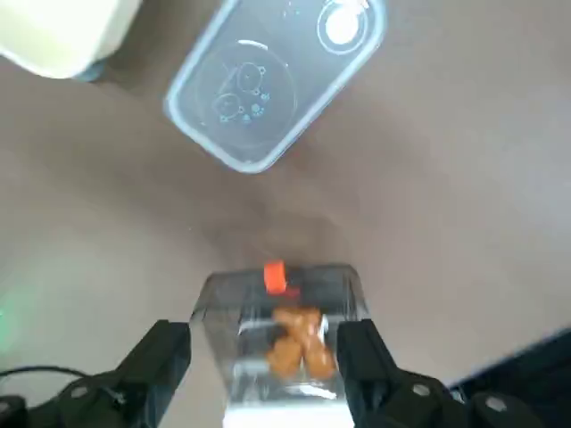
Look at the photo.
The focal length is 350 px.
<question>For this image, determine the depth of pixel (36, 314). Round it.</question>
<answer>~47 centimeters</answer>
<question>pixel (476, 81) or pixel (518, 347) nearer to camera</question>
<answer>Pixel (476, 81)</answer>
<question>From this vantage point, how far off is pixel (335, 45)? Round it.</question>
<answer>~28 centimeters</answer>
